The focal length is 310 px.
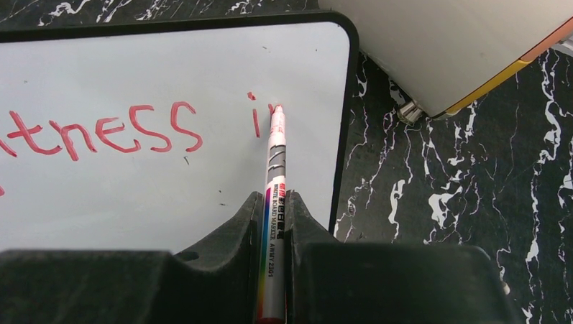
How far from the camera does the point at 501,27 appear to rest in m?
0.193

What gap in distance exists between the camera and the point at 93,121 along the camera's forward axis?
0.565 feet

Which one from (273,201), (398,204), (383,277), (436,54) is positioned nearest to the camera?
(383,277)

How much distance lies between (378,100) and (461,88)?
0.457 feet

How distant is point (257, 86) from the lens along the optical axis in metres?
0.178

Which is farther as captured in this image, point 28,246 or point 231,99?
point 28,246

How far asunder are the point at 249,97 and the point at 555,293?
412 millimetres

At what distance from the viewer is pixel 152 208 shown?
21.8 centimetres

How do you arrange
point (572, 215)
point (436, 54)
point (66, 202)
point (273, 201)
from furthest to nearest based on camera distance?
point (572, 215)
point (436, 54)
point (66, 202)
point (273, 201)

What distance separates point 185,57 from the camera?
16.1 centimetres

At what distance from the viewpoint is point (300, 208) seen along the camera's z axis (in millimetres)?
117

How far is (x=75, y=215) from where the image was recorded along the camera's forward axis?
0.687 feet

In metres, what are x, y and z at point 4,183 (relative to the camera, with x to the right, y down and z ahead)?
(-0.166, 0.013, 0.185)

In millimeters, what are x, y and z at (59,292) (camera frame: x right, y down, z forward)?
(-23, 13, 32)

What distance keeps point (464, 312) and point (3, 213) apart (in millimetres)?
259

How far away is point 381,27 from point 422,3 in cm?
4.8

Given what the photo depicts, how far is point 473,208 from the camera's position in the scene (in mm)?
358

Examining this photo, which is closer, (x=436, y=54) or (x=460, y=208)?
(x=436, y=54)

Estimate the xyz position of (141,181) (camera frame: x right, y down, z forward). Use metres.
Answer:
(-0.094, 0.013, 0.202)

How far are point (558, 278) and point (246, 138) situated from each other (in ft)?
1.318

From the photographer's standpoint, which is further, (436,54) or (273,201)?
(436,54)

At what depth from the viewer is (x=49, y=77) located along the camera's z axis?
0.508 ft

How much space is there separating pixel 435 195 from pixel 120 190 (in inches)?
12.57
